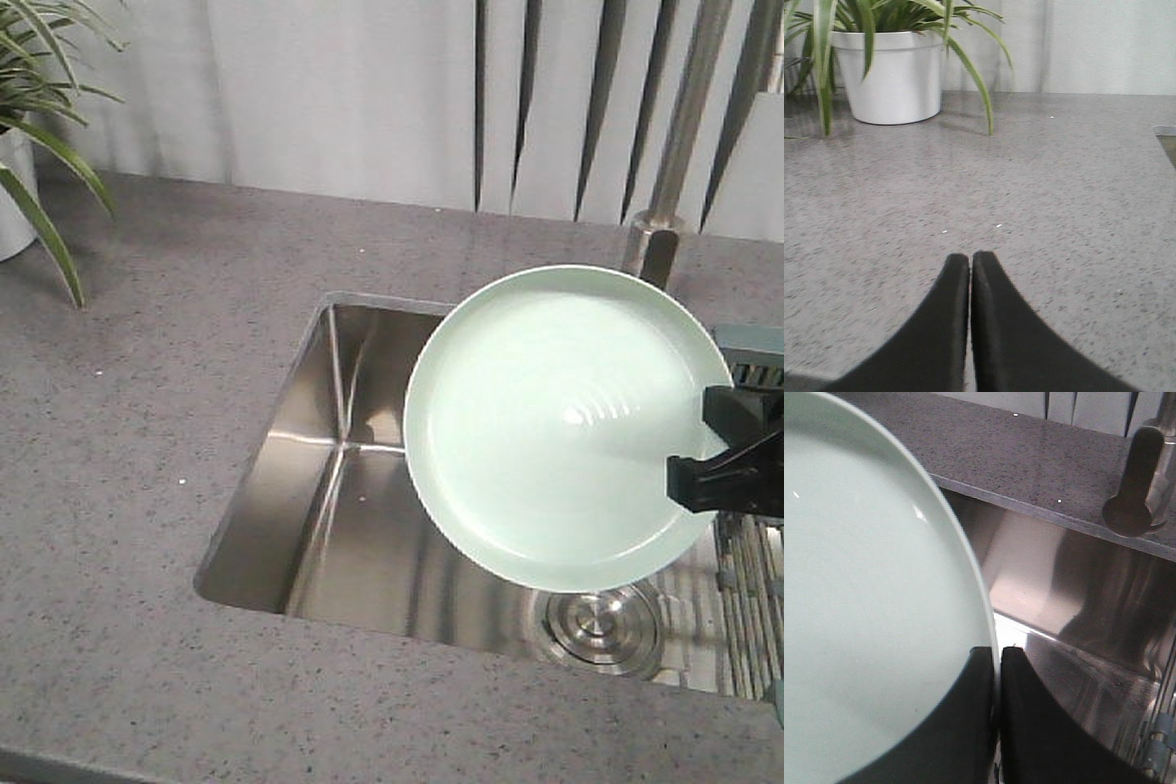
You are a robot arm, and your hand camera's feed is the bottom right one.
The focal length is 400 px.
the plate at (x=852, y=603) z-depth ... 0.16 m
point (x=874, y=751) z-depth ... 0.15 m
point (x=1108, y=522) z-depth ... 0.33 m
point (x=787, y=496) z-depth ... 0.17 m
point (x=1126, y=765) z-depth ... 0.06 m
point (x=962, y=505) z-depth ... 0.43 m
